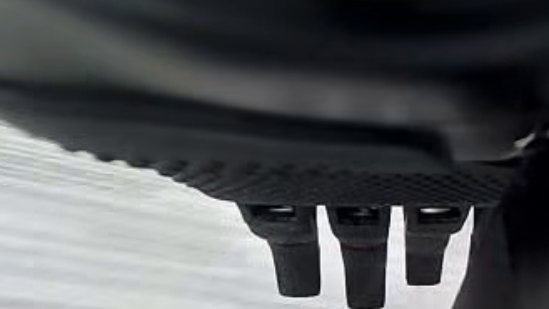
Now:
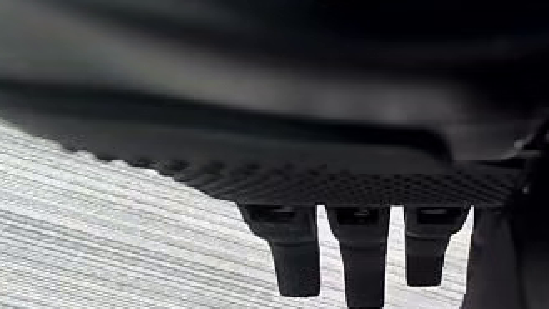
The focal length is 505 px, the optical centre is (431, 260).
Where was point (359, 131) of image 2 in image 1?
on the gripper
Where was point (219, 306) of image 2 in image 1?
hidden
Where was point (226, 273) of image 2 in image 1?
hidden
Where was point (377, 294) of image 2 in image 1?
on the gripper
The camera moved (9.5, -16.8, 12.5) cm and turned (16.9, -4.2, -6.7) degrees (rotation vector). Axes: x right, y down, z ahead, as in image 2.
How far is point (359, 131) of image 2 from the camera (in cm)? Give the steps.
Same point in image 1: it moves with the camera, so can't triangulate
Depth by eye ≈ 6.5 cm
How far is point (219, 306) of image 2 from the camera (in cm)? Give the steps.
Same point in image 1: hidden, so can't triangulate
Depth by eye ≈ 62.4 cm
